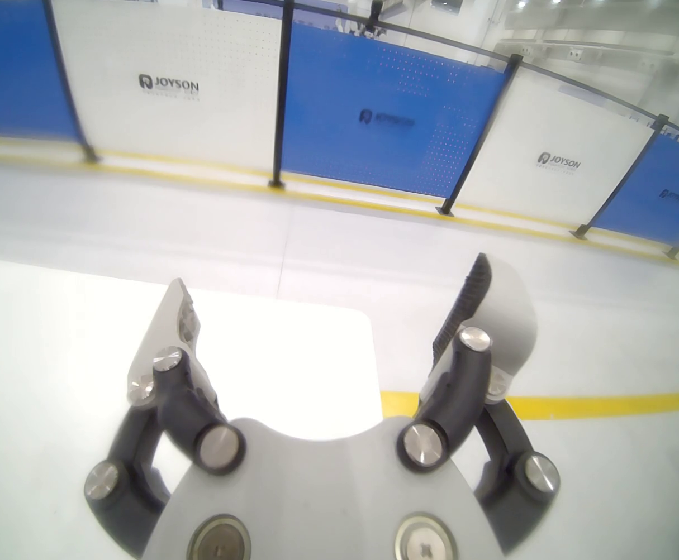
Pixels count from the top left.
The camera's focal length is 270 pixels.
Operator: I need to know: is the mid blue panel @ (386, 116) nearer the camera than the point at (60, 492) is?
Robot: No.
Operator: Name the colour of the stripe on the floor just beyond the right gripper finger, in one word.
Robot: Yellow
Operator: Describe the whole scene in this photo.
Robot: A two-fingered gripper reaches out over a plain white surface with a rounded corner. Beyond it is a pale floor with yellow lines, bordered by a row of blue and white partition panels held by dark posts. A bright indoor space with pale structures is partly visible behind the panels.
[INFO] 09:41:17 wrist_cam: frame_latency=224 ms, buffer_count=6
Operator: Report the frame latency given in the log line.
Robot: The frame latency is 224 ms.
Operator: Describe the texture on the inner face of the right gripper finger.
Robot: Dark, ridged grip
